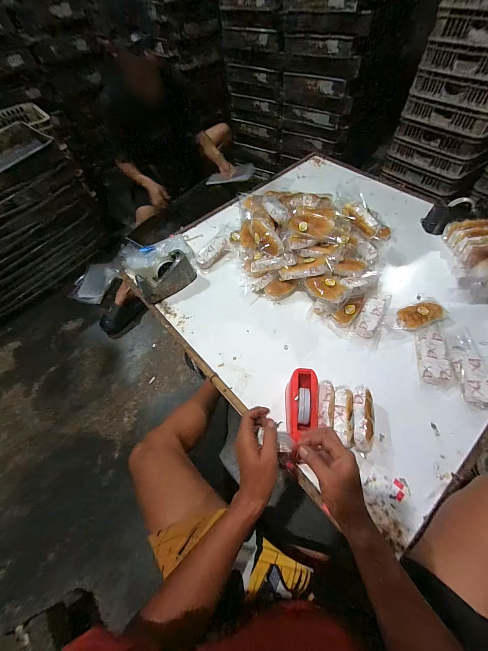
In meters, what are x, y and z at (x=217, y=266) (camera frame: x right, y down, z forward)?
(-0.104, -0.227, 0.984)

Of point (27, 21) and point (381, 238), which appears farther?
point (27, 21)

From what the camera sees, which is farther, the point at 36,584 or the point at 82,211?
the point at 82,211

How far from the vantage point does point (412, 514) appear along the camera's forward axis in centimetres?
55.1

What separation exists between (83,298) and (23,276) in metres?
0.343

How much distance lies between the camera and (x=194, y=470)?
59.2 centimetres

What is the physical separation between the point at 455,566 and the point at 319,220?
0.830 meters

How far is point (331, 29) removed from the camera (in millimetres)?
1183

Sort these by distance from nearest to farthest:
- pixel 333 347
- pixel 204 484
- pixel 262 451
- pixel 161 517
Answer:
pixel 262 451 → pixel 161 517 → pixel 204 484 → pixel 333 347

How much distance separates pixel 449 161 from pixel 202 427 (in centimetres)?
173.8

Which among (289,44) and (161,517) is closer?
(161,517)

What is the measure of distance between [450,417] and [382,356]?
208mm

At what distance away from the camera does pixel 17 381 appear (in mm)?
1308

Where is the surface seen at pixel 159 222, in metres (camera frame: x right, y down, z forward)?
(-0.443, -0.540, 1.339)

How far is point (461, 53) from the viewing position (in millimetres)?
1100

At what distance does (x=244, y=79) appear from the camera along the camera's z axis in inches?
60.95

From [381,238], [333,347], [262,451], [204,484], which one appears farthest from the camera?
[381,238]

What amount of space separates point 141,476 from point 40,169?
1350 mm

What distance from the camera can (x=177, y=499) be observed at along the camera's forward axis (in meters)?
0.535

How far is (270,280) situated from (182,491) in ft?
2.110

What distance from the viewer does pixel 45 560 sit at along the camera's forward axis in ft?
2.711

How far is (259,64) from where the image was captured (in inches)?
57.07

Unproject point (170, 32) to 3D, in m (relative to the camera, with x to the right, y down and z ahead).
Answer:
(-0.420, -1.682, 1.461)
